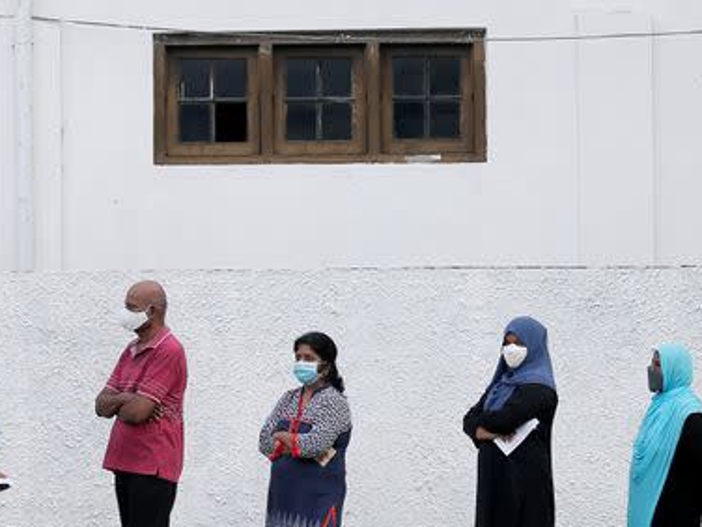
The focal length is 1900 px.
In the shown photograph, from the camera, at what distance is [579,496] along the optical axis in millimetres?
11206

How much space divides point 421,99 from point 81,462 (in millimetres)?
4236

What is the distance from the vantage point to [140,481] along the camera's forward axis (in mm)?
9341

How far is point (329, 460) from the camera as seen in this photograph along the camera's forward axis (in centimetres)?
952

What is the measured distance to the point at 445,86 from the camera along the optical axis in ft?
45.9

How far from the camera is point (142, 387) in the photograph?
30.6 ft

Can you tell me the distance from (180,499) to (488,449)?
2.35m

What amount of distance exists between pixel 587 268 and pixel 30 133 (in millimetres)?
4559

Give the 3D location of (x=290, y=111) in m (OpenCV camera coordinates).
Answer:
(-0.45, -1.12, 13.99)

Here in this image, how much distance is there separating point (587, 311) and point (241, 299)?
2.04m

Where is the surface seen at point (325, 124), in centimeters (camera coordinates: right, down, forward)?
(-19, -102, 1401)

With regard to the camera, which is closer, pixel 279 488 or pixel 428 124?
pixel 279 488

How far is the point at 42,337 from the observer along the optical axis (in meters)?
11.2

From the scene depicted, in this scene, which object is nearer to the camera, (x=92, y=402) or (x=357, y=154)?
(x=92, y=402)

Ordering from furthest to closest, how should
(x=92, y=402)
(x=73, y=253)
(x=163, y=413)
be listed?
(x=73, y=253) > (x=92, y=402) > (x=163, y=413)

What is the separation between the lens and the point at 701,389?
441 inches

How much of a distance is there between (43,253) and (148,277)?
2.83 m

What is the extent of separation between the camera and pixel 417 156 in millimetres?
13916

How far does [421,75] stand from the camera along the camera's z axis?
14002 mm

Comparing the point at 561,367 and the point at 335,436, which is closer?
the point at 335,436

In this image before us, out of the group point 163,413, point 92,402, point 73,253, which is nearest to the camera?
point 163,413

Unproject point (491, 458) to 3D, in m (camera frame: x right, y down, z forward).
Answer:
(0.72, 0.99, 9.64)

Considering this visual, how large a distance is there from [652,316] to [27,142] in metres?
4.88
